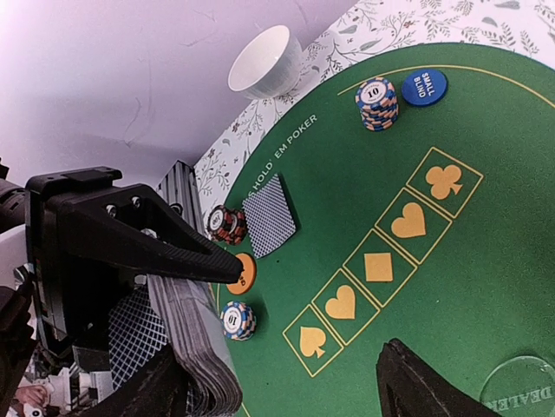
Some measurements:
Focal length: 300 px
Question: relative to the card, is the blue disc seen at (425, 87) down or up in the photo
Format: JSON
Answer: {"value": "up"}

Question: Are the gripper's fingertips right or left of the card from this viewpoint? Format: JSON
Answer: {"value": "left"}

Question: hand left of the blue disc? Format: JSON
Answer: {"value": true}

